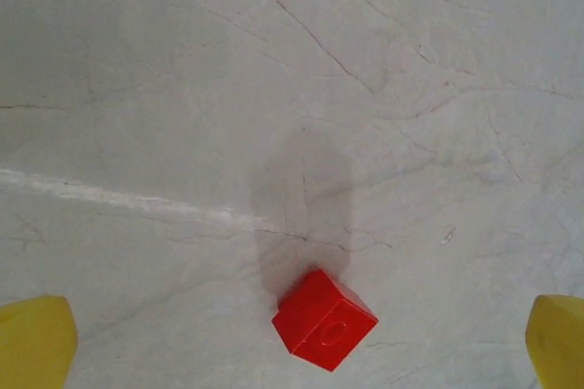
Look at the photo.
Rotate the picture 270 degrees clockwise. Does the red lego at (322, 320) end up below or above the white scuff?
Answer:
Above.
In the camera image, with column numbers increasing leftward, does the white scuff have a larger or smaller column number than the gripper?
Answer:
Larger.
